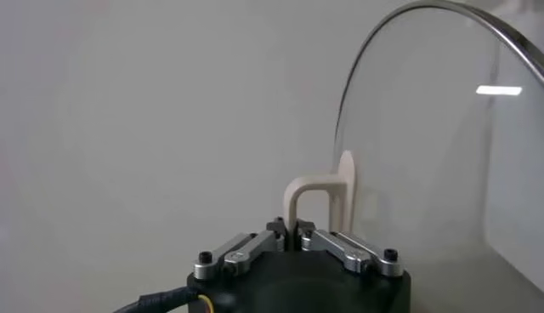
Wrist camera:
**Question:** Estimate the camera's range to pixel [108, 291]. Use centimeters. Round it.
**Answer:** That's 79 cm.

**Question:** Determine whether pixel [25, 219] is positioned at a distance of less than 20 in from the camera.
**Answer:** no

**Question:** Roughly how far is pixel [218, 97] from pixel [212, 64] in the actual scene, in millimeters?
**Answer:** Looks like 72 mm.

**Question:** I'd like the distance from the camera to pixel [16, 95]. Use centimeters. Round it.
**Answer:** Depth: 69 cm.

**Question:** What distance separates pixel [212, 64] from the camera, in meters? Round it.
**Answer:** Approximately 0.62 m.

